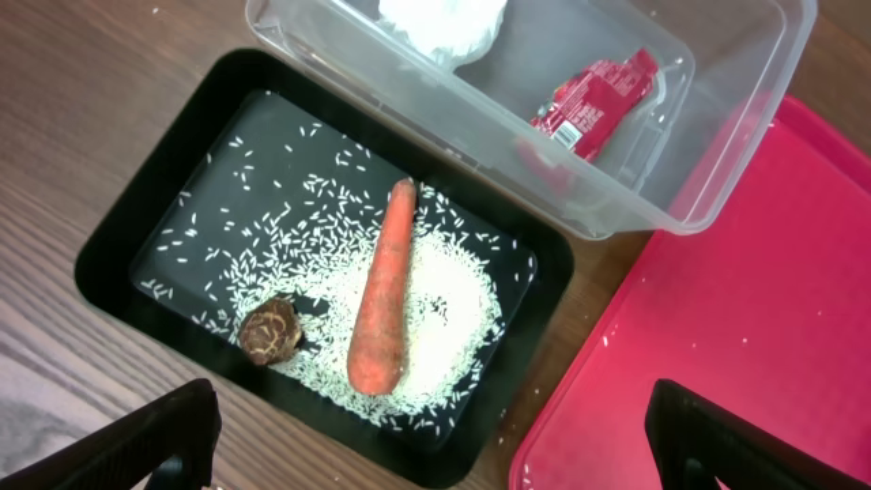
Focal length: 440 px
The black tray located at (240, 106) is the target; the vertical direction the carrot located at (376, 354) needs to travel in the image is up.
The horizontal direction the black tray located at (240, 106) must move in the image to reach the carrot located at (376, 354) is right.
